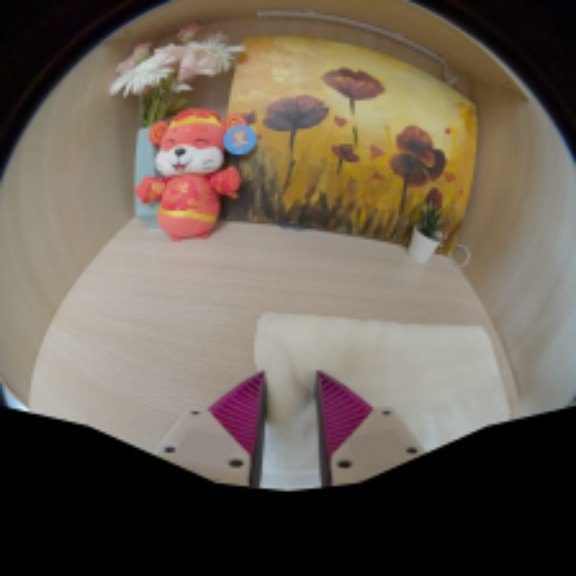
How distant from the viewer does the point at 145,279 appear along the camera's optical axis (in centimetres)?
27.4

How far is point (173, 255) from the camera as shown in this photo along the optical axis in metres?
0.316

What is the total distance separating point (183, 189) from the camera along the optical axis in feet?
0.944

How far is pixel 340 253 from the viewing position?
1.178ft

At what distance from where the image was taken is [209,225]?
341mm

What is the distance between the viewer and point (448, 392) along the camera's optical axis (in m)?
0.176

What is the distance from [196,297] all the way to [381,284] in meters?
0.257

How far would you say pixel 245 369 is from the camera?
203 millimetres

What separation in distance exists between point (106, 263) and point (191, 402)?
29.2 centimetres

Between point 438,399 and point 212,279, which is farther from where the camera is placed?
point 212,279

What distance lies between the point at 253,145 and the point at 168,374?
0.333 m

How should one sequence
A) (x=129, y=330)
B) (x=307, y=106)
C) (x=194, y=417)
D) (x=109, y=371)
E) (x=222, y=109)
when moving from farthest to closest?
(x=222, y=109), (x=307, y=106), (x=129, y=330), (x=109, y=371), (x=194, y=417)

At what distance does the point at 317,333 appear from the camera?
224mm

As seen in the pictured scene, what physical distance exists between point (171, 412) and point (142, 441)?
46mm

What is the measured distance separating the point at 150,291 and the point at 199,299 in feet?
0.245

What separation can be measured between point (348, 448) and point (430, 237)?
40.8 cm

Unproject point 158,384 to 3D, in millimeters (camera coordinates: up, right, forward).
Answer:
(-94, -126, 175)

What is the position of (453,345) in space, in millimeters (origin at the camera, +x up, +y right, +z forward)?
(-74, 209, 220)

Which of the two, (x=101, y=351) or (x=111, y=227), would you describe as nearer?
(x=101, y=351)

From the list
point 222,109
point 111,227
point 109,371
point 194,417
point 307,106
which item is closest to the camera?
point 194,417

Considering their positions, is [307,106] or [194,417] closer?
[194,417]

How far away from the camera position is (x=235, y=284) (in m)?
0.284

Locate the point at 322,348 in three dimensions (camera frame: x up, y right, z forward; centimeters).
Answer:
(-6.0, 3.3, 21.3)
